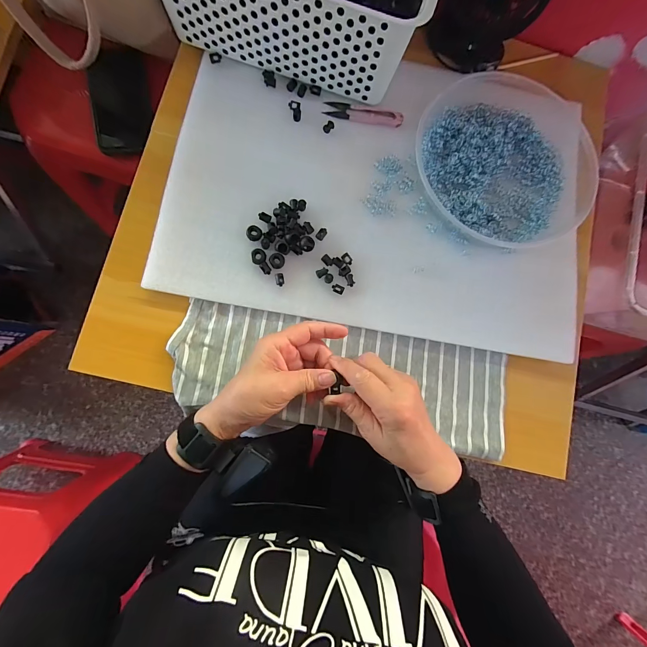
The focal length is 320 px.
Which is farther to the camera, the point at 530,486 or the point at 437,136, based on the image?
the point at 530,486

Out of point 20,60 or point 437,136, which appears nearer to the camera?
point 437,136

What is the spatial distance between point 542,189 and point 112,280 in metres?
0.554

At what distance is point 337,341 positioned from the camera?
1.245 feet

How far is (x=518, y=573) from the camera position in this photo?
0.299 metres

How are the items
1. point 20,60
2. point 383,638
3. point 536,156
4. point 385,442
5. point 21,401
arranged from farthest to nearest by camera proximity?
point 21,401 → point 20,60 → point 536,156 → point 385,442 → point 383,638

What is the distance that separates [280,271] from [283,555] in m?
0.272

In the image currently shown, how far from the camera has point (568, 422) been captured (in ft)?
1.318

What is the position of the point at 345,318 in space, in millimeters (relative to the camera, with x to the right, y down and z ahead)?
(26, -6, 376)

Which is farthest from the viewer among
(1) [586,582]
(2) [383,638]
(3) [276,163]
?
(1) [586,582]

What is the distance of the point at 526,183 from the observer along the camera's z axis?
421mm

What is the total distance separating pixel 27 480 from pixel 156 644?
0.958 meters

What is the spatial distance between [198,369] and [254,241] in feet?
0.518

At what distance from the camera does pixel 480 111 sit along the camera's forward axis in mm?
423

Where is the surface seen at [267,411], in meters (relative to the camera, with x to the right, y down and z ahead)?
(-0.051, 0.080, 0.290)

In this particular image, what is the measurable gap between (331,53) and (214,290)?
0.298 metres

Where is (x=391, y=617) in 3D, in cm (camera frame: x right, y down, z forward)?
(4.9, 21.2, 22.9)

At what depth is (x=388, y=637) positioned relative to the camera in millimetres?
217

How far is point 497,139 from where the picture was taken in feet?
1.345

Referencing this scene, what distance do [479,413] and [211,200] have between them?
0.408 meters

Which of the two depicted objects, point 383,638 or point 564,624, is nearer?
point 383,638

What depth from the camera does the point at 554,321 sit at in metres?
0.399

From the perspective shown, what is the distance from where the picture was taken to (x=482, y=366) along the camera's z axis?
1.298 feet
